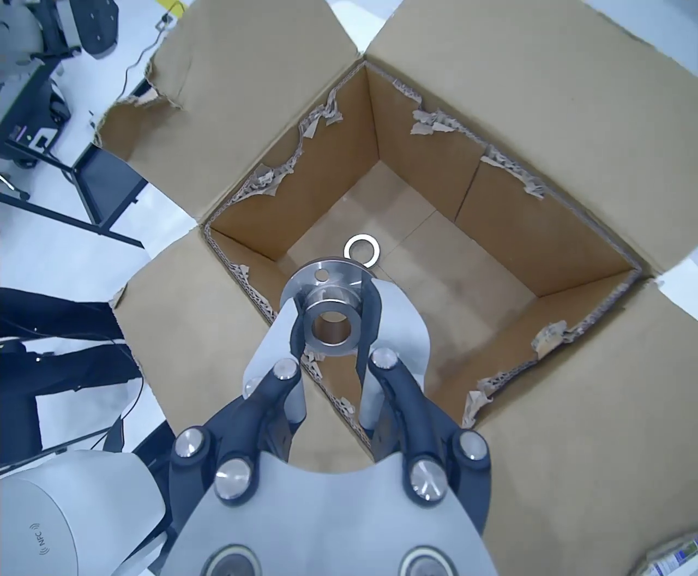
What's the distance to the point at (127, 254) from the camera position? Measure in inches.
~46.3 in

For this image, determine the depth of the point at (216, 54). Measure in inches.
~8.6 in

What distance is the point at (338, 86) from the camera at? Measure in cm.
~25.4 cm

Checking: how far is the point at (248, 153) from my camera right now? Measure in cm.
~26.0 cm

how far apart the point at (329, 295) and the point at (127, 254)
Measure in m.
~1.441 m

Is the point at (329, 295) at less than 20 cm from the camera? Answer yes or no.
yes

